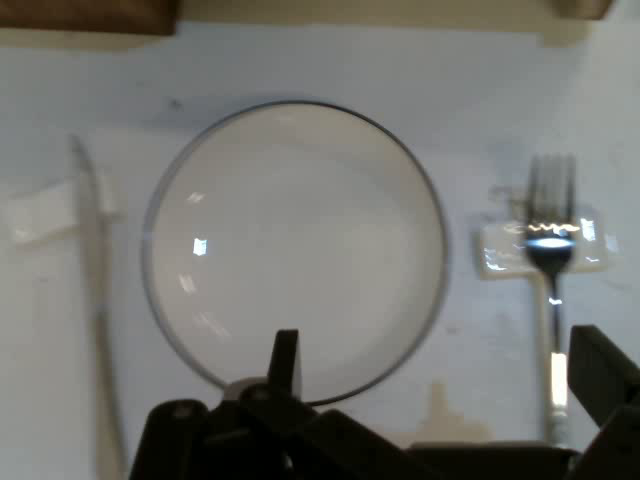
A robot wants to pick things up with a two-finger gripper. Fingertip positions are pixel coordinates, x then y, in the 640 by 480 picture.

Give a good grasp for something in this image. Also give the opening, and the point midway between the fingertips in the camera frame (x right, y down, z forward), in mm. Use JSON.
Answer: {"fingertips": [[64, 177], [80, 249]], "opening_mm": 53, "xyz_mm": [-168, -18, 413]}

